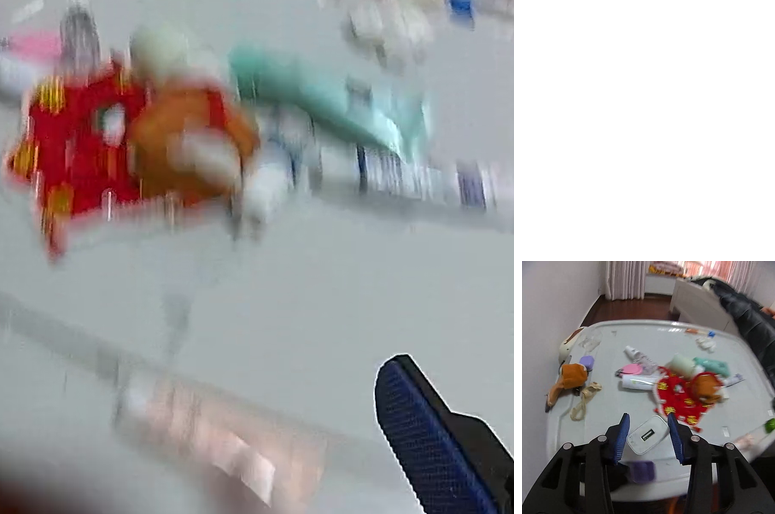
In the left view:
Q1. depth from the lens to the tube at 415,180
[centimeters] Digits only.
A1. 26.1

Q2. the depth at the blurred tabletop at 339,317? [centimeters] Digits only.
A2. 22.7

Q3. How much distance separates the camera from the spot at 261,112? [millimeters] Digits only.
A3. 293

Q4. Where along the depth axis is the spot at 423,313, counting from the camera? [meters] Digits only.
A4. 0.230

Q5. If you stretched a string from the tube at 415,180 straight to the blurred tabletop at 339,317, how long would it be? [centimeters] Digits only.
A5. 8.6

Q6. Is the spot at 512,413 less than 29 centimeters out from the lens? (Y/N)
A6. Y

